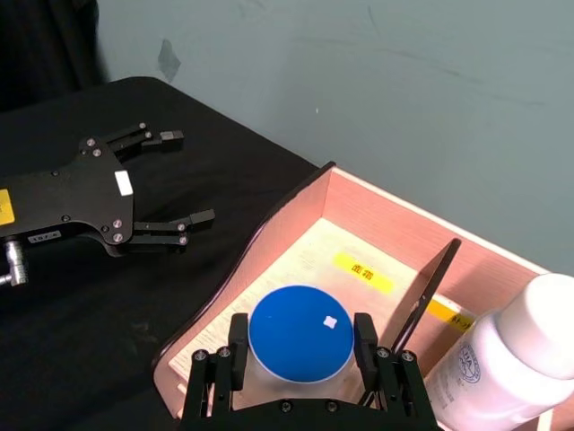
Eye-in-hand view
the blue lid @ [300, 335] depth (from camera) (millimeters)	157
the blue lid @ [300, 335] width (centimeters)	5
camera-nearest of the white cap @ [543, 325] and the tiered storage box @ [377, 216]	white cap
